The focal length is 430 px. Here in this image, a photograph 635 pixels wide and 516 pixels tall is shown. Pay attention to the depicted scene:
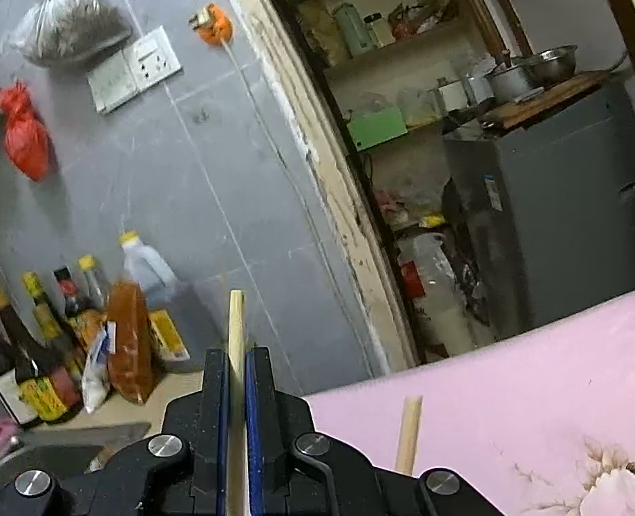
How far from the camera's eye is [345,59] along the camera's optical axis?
1.76m

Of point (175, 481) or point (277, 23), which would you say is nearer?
point (175, 481)

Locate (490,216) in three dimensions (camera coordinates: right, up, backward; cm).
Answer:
(51.9, 11.9, -118.4)

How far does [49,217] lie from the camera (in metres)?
0.72

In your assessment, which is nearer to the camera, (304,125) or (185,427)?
(185,427)

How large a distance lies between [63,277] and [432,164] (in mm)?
1647

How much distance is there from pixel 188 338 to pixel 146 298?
9.6cm

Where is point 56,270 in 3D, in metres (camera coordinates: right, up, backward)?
(-0.535, -0.027, -0.759)

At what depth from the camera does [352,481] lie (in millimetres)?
71

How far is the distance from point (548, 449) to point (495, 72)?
4.003 ft

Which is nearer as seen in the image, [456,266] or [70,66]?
[70,66]

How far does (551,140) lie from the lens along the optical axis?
91.8 centimetres

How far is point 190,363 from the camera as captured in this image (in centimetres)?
66.0

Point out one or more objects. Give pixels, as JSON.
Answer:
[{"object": "pale chopstick", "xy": [236, 326]}]

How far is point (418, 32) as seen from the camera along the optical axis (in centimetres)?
169.4

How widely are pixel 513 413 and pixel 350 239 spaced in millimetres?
407

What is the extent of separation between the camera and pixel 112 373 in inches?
25.33

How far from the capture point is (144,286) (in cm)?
64.5
